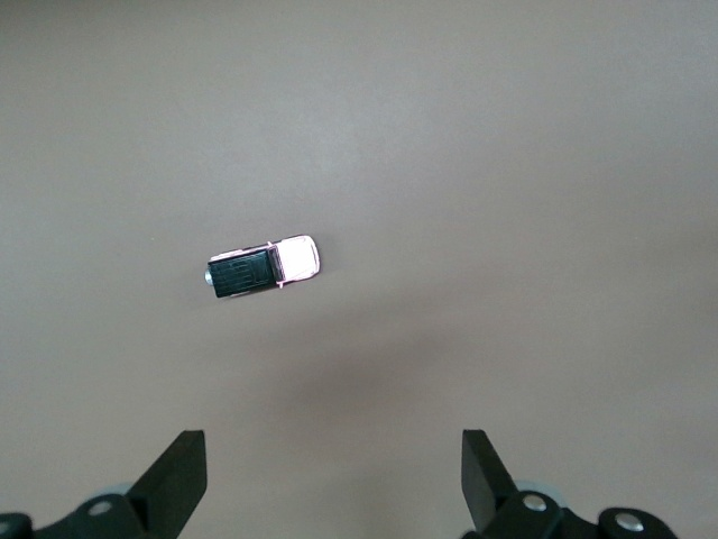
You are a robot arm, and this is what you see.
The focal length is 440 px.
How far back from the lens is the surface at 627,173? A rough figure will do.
544 mm

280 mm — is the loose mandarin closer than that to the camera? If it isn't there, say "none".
none

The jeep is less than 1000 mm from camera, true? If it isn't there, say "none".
yes

